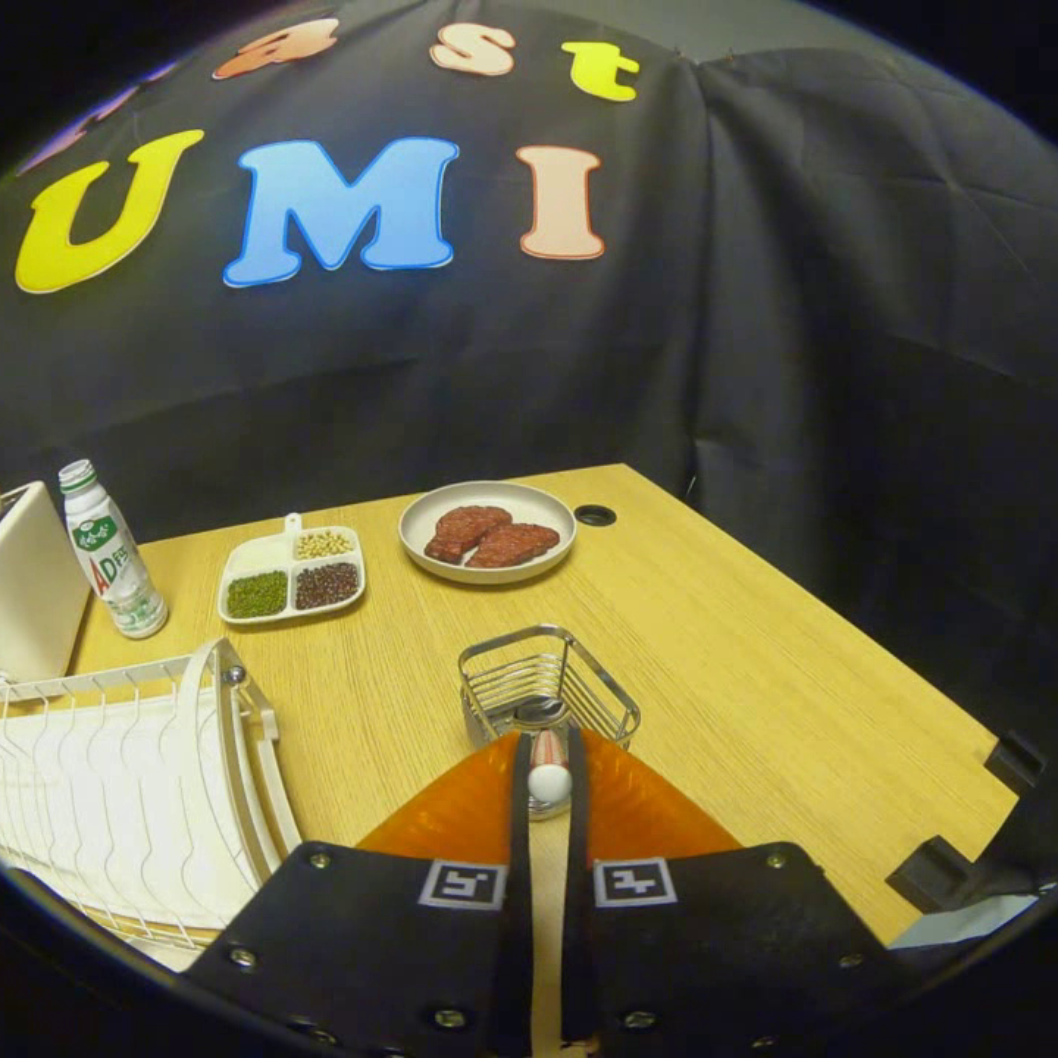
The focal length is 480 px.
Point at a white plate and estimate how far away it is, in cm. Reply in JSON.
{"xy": [535, 509], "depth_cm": 56.3}
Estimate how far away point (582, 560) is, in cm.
50.6
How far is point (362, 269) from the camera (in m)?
0.56
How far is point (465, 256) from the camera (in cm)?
62.8
